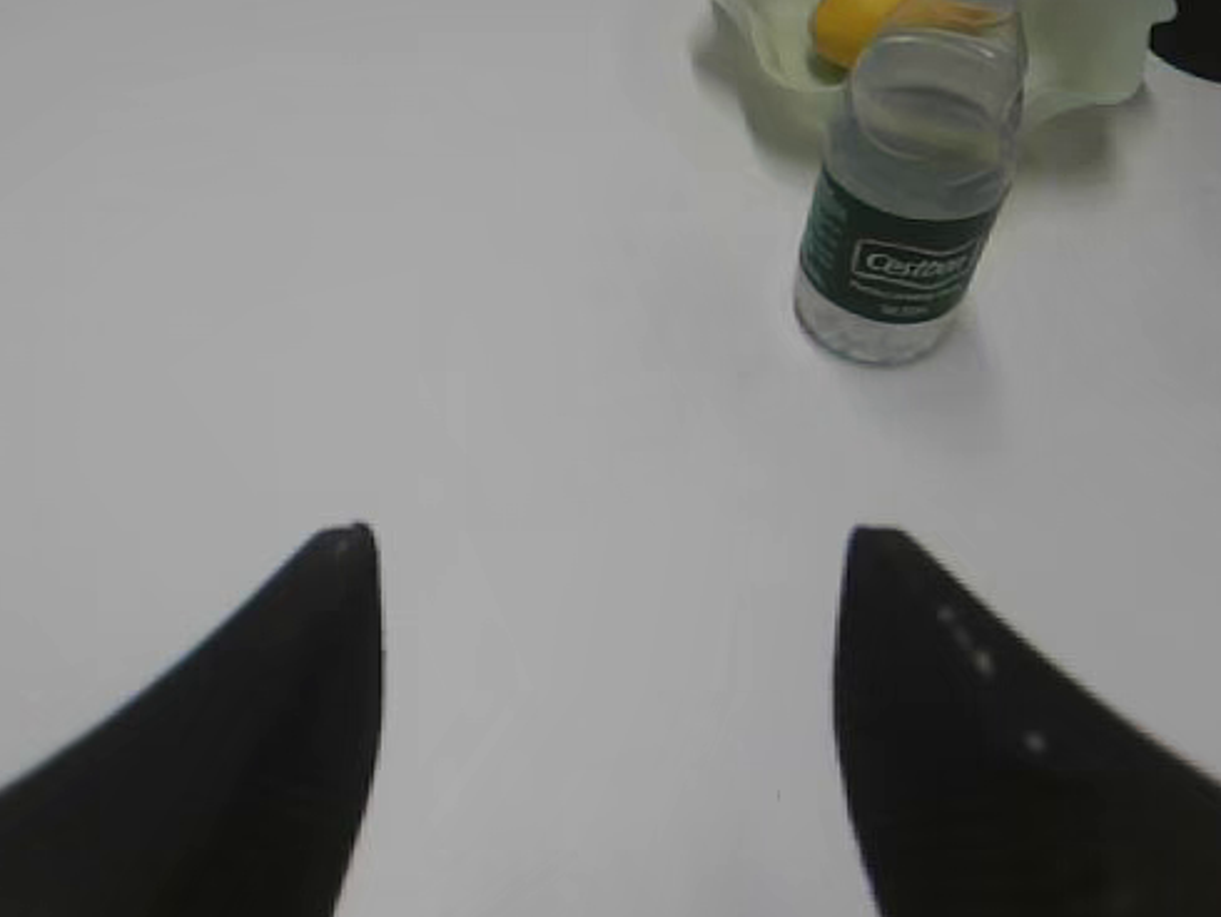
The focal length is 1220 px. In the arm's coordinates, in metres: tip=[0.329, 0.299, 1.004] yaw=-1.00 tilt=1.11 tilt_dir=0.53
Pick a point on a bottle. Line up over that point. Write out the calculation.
Bottle: pixel (918, 163)
Spot straight below the gripper: below the image
Error right in the image ≈ 0.115 m
Error up in the image ≈ 0.238 m
Image right, in the arm's axes = (cos(yaw), sin(yaw)) = (cos(-1.00), sin(-1.00)) = (0.540, -0.841)
Image up, in the arm's axes = (-sin(yaw), cos(yaw)) = (0.841, 0.540)
Move = error right × image right + error up × image up = 0.115 × (0.540, -0.841) + 0.238 × (0.841, 0.540) = (0.262, 0.032) m
Target = tip + move = (0.329, 0.299) + (0.262, 0.032) = (0.591, 0.331) m
Length of the move = √(0.262² + 0.032²) = 0.264 m
Lined up before the move (within 0.02 m)? 0.264 ≥ 0.02, so no
